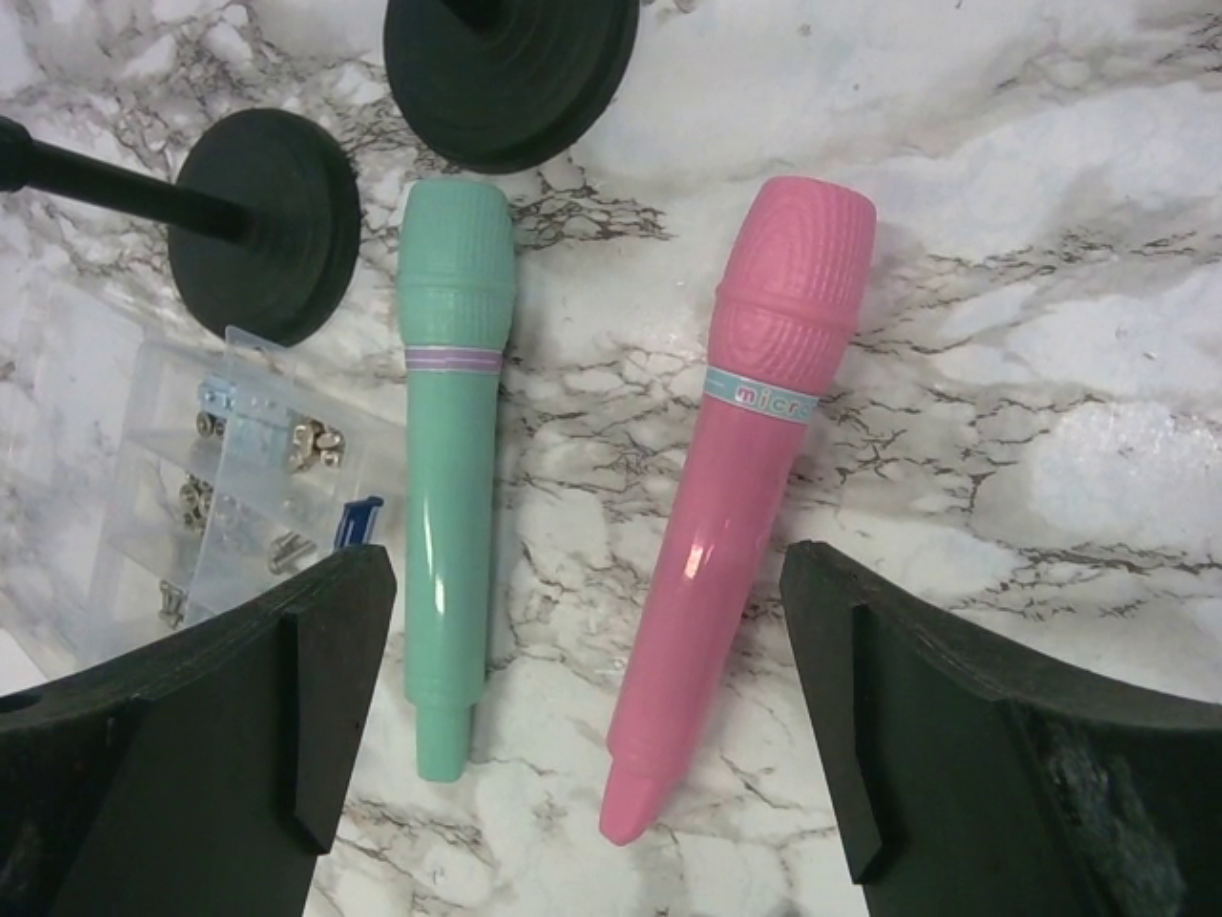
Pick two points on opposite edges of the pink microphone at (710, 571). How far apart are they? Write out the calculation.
Real size: about 22.8 cm
Endpoints: (634, 839), (822, 181)
Apparent size = sqrt((822 - 634)^2 + (839 - 181)^2) = 684 px
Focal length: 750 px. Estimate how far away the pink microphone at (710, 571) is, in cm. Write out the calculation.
Depth = focal length * real size / apparent size = 750 * 22.8 / 684 = 25.0 cm
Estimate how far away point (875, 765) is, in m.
0.097
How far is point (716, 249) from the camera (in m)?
0.270
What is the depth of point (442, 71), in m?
0.296
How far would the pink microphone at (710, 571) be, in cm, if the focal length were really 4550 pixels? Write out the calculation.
Depth = focal length * real size / apparent size = 4550 * 22.8 / 684 = 151.7 cm
